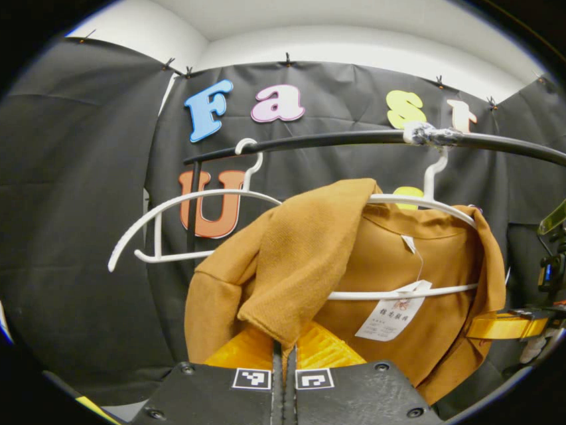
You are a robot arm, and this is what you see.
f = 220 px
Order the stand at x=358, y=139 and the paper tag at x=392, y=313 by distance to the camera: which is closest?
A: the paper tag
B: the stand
A

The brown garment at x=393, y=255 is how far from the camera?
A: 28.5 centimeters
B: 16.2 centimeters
B

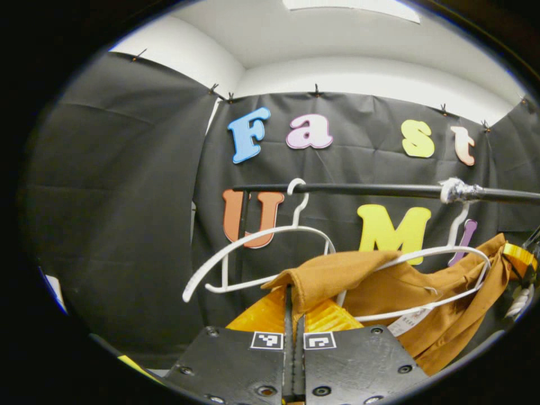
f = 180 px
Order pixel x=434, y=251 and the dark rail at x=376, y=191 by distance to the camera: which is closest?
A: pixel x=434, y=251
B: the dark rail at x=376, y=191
A

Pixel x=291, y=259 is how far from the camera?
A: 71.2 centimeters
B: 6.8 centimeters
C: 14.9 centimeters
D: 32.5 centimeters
A

